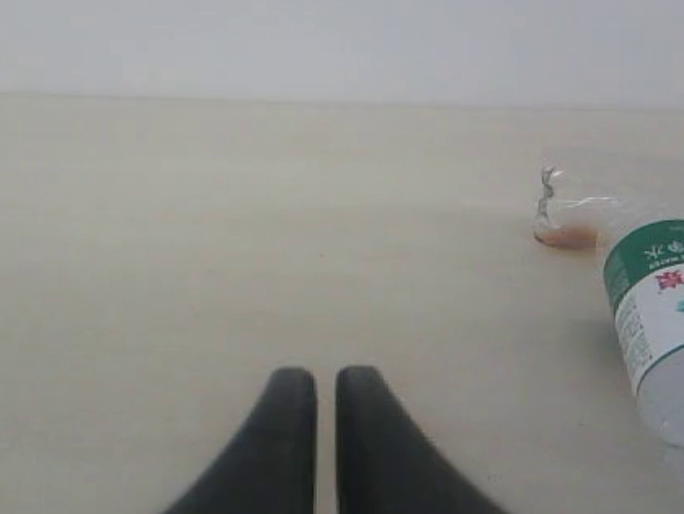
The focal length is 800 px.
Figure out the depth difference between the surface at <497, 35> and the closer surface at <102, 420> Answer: approximately 263 mm
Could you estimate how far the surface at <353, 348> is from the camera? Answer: approximately 421 mm
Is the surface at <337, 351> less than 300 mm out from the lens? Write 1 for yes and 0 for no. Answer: 0
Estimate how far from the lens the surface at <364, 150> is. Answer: approximately 609 mm
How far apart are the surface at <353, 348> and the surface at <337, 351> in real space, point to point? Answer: approximately 9 mm
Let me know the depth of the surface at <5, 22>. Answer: approximately 658 mm
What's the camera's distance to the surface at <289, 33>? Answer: approximately 647 mm
